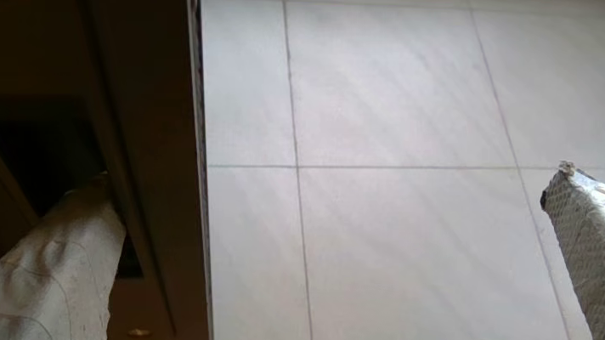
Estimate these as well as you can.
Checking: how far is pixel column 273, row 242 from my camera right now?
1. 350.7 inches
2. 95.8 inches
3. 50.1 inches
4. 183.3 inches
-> 3
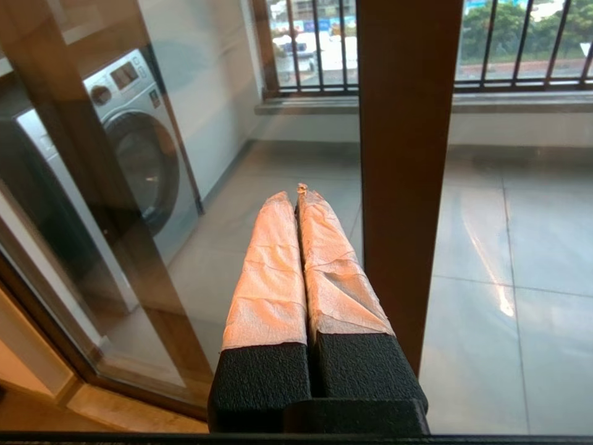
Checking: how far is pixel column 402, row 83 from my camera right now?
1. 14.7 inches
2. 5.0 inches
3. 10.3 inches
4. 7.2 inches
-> 1
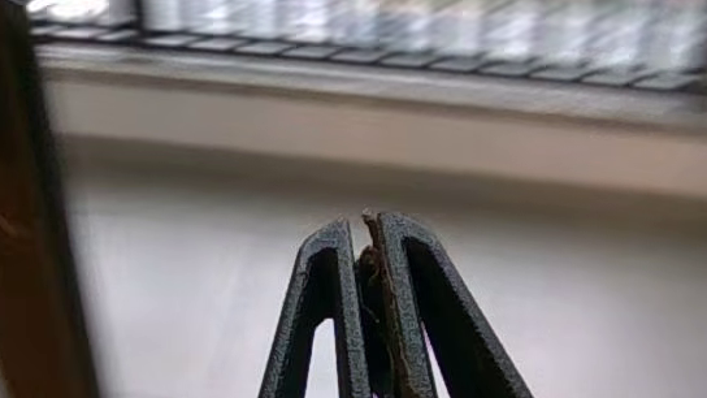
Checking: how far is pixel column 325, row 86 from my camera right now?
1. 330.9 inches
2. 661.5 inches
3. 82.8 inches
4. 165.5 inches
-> 3
